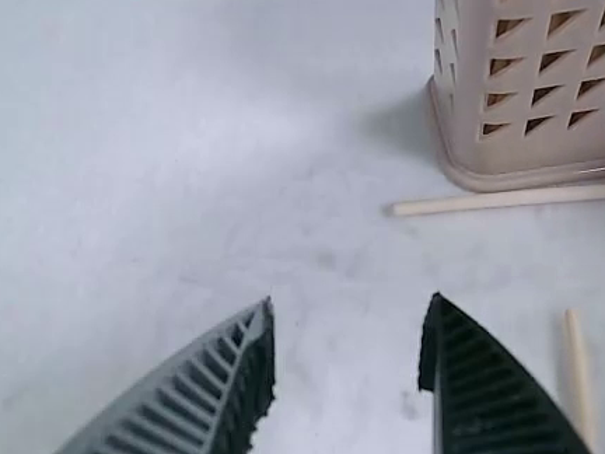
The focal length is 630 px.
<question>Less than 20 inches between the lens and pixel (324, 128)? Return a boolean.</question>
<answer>true</answer>
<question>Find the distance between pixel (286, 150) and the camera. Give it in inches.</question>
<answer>10.7 inches</answer>
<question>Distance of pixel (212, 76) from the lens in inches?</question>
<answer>12.0 inches</answer>
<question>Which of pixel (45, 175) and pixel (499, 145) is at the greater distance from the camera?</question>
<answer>pixel (45, 175)</answer>
